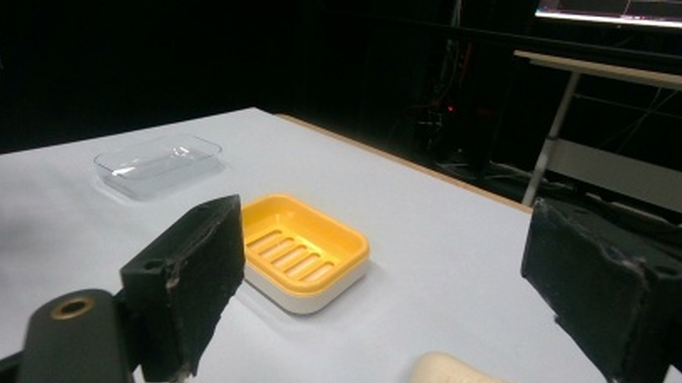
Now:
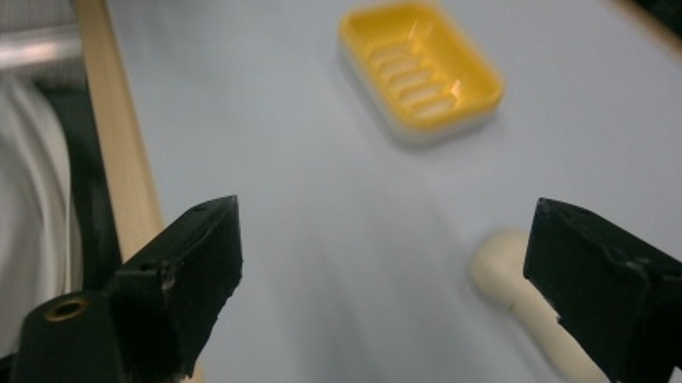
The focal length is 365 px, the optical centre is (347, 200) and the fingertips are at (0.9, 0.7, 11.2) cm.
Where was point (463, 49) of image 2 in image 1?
[324, 222]
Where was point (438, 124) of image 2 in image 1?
[326, 283]
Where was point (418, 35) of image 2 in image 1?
[283, 224]
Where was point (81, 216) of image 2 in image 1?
out of view
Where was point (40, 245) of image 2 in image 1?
out of view
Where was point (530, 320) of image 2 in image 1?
out of view
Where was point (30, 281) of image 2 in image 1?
out of view
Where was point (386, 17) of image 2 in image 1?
[252, 216]
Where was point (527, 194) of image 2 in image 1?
[426, 322]
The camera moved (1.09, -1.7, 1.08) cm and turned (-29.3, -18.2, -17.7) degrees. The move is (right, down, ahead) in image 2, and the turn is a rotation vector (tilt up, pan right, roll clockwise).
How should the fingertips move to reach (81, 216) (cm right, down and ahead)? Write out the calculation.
Same point in image 1: out of view, so can't triangulate
Depth by eye ~ 24.6 cm
Right of the camera ~ -18.1 cm
Down from the camera ~ 1.1 cm
Offset = (right, down, depth) - fingertips = (-18.1, 1.1, 24.6) - (0.9, 0.7, 11.2) = (-19.0, 0.4, 13.4) cm
Between the fingers? no
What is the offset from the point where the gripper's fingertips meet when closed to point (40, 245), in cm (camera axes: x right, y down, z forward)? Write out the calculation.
Same point in image 1: out of view, so can't triangulate
Depth by eye ~ 23.2 cm
Right of the camera ~ -19.7 cm
Down from the camera ~ 2.9 cm
Offset = (right, down, depth) - fingertips = (-19.7, 2.9, 23.2) - (0.9, 0.7, 11.2) = (-20.6, 2.2, 12.0) cm
Between the fingers? no
